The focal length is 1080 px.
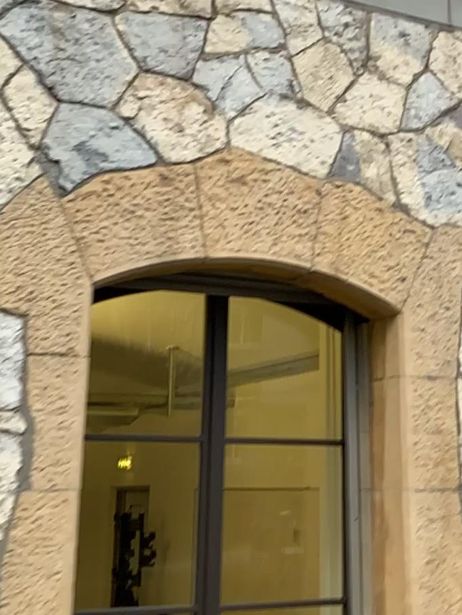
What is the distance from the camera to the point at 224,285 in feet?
14.1

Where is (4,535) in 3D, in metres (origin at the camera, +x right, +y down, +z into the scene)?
(-0.72, 0.72, 3.65)

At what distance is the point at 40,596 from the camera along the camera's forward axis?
12.0 feet

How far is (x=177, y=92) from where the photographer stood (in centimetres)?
416

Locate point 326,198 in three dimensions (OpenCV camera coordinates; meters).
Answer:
(0.38, -0.44, 4.35)

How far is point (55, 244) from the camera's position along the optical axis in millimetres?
3848

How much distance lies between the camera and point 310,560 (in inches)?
199

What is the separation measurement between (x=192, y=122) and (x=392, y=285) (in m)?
1.05

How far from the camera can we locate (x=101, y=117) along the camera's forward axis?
13.2 feet

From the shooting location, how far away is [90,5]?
4019mm

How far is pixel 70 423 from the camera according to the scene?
3799mm

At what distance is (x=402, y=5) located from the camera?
4670mm

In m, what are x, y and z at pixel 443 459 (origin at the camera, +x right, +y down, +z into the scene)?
(0.84, 0.60, 4.33)
